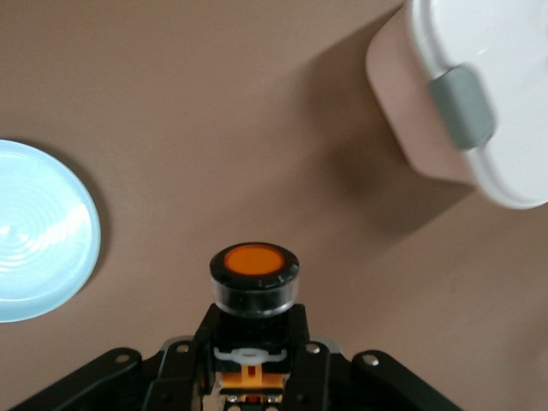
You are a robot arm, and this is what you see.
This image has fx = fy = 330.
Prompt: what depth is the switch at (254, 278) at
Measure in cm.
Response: Approx. 12.6 centimeters.

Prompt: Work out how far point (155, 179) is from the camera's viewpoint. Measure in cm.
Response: Approx. 36.8 centimeters.

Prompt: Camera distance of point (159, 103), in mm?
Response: Approx. 359 millimeters.

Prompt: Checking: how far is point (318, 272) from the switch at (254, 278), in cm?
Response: Approx. 30.7 centimeters.

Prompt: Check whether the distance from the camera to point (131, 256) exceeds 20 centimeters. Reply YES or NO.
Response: YES.

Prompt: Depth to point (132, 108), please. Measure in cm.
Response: Approx. 35.5 centimeters.

